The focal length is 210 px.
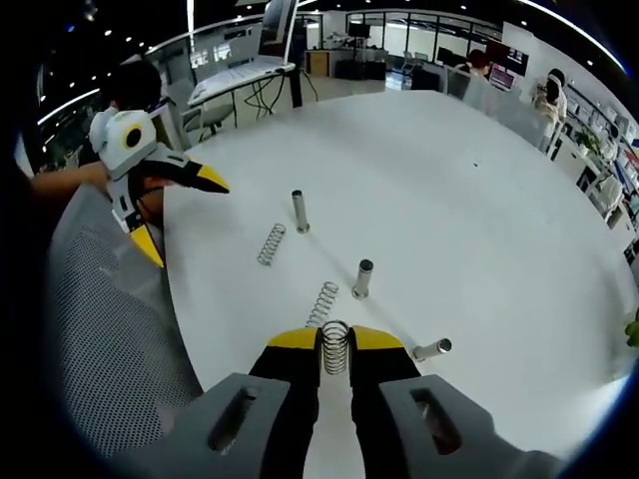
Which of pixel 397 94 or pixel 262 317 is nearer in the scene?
pixel 262 317

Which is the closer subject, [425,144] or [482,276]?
[482,276]

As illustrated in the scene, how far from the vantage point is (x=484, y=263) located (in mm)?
223

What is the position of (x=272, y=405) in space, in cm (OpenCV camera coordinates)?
(-1.6, 4.8, 4.4)

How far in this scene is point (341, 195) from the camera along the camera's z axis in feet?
1.00

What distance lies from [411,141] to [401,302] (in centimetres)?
37.3

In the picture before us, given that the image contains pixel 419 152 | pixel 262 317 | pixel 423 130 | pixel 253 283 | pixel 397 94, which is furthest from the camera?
pixel 397 94

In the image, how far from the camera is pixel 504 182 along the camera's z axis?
33.9cm

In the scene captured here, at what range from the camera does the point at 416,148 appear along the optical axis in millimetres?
397

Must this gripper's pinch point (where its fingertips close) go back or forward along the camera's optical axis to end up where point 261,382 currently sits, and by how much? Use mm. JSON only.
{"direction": "back", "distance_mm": 71}

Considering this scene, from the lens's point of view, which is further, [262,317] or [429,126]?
[429,126]

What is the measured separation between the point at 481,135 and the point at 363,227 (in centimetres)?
59.4

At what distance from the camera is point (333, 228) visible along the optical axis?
268 mm

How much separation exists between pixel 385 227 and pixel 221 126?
2405 mm

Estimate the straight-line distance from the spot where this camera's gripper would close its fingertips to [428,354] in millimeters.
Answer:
90

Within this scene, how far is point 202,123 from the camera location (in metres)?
1.61

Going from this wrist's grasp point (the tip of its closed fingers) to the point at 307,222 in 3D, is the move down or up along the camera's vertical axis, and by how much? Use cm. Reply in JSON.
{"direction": "up", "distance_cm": 7.9}

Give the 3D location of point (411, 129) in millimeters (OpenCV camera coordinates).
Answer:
(214, -272, 461)

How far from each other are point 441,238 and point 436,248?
0.071 feet

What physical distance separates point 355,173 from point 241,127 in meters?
0.39

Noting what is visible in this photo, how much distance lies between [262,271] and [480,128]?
2.652 ft

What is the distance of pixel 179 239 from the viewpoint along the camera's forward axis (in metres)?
0.27

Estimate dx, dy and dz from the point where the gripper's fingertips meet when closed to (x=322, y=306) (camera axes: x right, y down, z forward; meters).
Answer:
(-0.009, 0.010, 0.080)

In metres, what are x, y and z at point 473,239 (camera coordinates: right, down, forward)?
(0.206, 0.004, 0.249)

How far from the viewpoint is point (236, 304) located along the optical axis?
20.7cm

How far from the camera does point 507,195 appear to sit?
0.31 m

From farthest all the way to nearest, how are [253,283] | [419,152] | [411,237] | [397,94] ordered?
1. [397,94]
2. [419,152]
3. [411,237]
4. [253,283]
